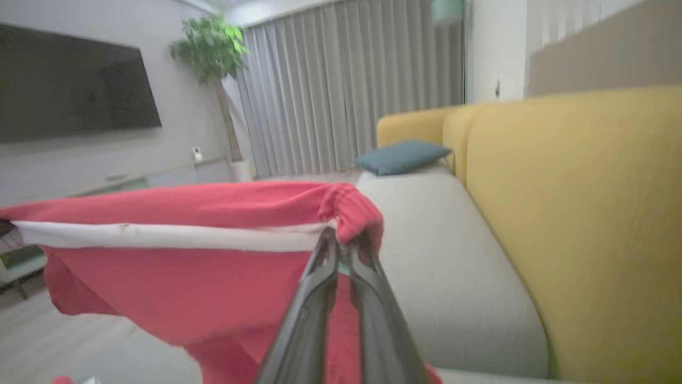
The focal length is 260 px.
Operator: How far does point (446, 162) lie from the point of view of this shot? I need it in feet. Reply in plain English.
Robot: 5.6 ft.
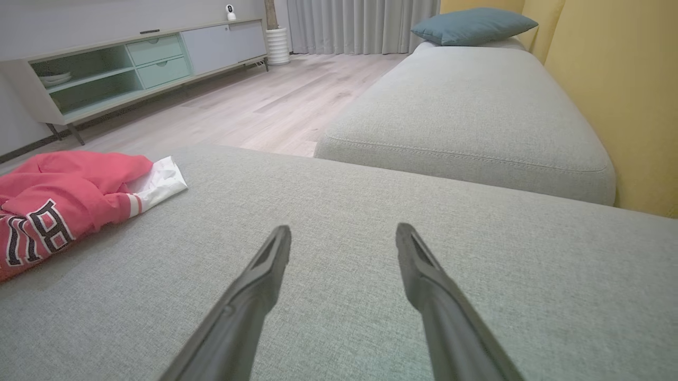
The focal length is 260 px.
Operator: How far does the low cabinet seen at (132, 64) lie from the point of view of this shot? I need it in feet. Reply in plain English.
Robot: 5.5 ft.
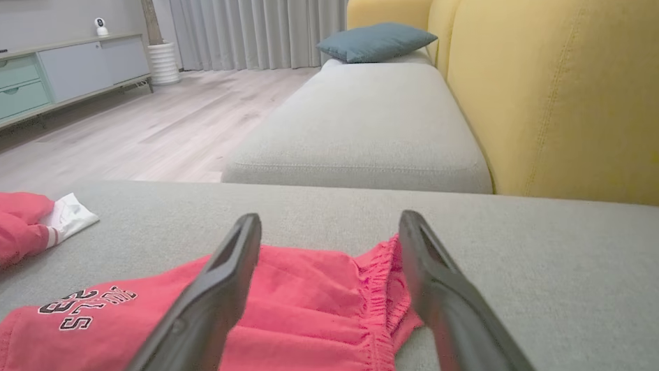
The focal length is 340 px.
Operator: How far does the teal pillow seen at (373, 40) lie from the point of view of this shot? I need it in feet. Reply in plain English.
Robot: 5.5 ft.
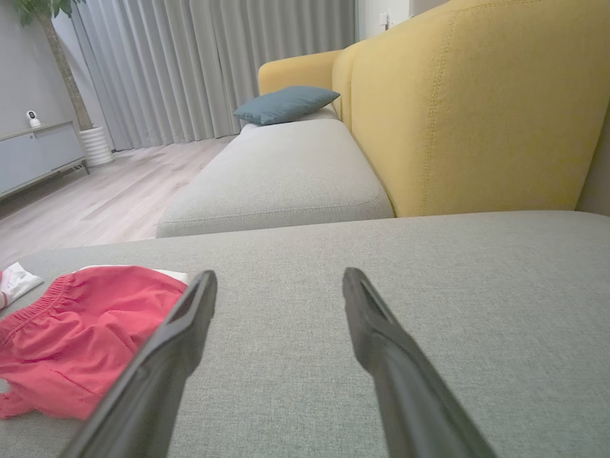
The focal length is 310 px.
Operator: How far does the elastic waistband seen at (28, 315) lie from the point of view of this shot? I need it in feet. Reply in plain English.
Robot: 0.8 ft.
